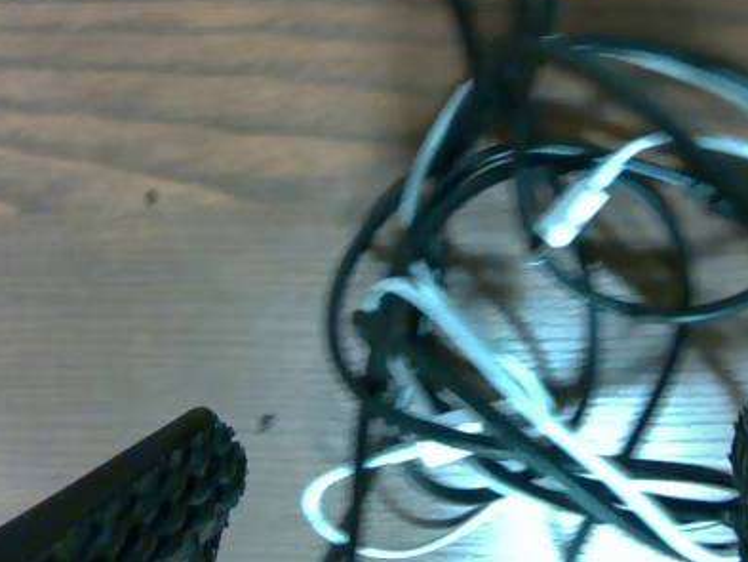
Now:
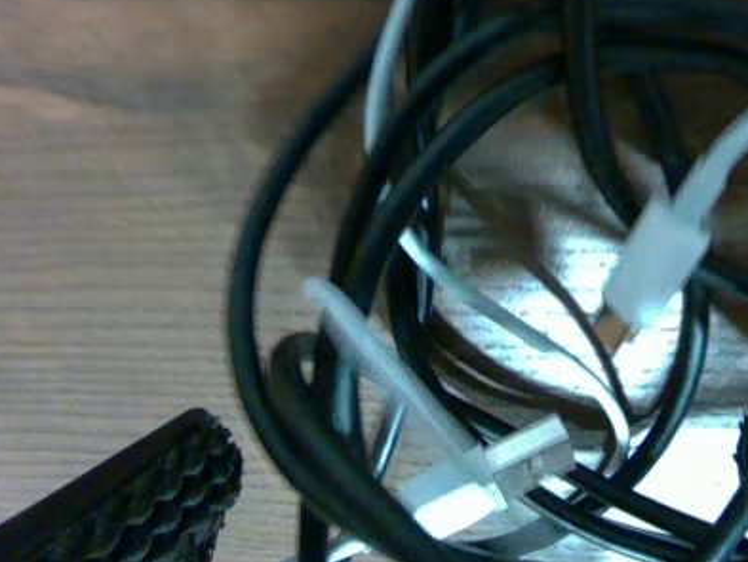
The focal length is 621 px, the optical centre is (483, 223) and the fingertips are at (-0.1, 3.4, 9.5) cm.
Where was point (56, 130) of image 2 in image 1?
[207, 210]
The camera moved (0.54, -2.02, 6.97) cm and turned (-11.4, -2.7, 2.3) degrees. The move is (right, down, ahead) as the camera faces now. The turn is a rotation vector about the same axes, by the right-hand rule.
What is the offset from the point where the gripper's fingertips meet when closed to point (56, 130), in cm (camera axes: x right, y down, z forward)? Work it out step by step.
Match in image 1: (207, 210)
Lens distortion: small
Corrected for the turn = (207, 210) rotated by (11.4, 2.7, -2.3) degrees = (233, 96)
Parallax in x = 233 − 56 = 177 px
Pixels from centre = 233 − 483 = -250 px
Depth = (focal length × move right − pixels from centre × move ahead) ÷ parallax = (621 × 0.54 − (-250) × 6.97) ÷ 177 = (335.34 − (-1742.5)) ÷ 177 = 2077.84 ÷ 177 = 11.7 cm
Right of the camera = (x − centre x) × depth ÷ focal length = (56 − 483) × 11.7 ÷ 621 = -8.0 cm
Down from the camera = (y − centre y) × depth ÷ focal length = (130 − 223) × 11.7 ÷ 621 = -1.8 cm
From the fingertips = (right, down, depth) − fingertips = (-8.0, -1.8, 11.7) − (-0.1, 3.4, 9.5) = (-7.9, -5.2, 2.2) cm
Between the fingers? no
